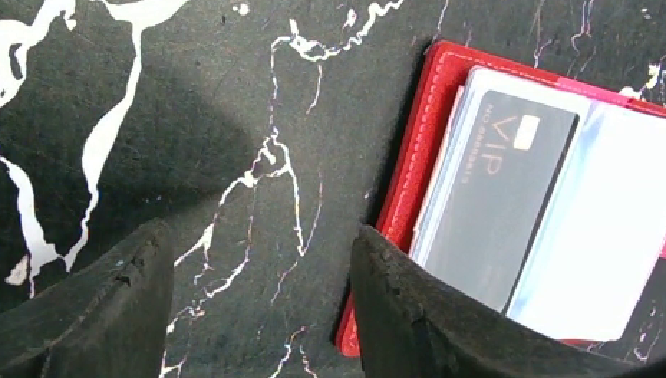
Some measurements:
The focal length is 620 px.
When point column 457, row 97 and point column 665, row 176 are compared by camera distance, the farther is point column 665, row 176.
Comparing point column 550, row 128 with point column 29, row 48, the object at greater depth is point column 550, row 128.
As the crow flies, point column 29, row 48 to point column 550, row 128 is 16 centimeters.
In terms of distance to the camera, between point column 332, row 107 and point column 580, row 217 the larger belongs to point column 580, row 217.
The distance between the lens and point column 632, row 114 is 23 centimeters.
A string stretched from point column 632, row 114 to point column 665, row 176 would measure 4 centimeters.
A string stretched from point column 457, row 97 to point column 580, row 217 would measure 9 centimeters.
